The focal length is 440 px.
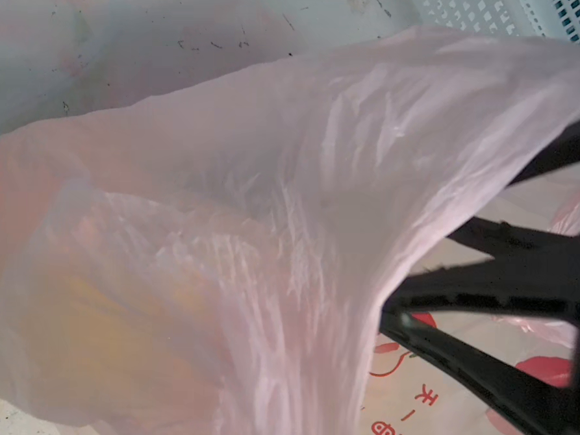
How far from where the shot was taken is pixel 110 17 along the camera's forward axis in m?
0.351

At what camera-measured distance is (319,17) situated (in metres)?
0.439

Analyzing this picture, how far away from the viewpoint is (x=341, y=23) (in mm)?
448

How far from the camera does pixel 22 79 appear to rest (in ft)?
1.018

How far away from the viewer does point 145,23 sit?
14.24 inches

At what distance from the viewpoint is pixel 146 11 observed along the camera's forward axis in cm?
36.5

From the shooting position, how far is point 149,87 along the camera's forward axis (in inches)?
13.72

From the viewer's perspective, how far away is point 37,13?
0.328 m

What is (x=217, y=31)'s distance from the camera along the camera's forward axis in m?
0.388
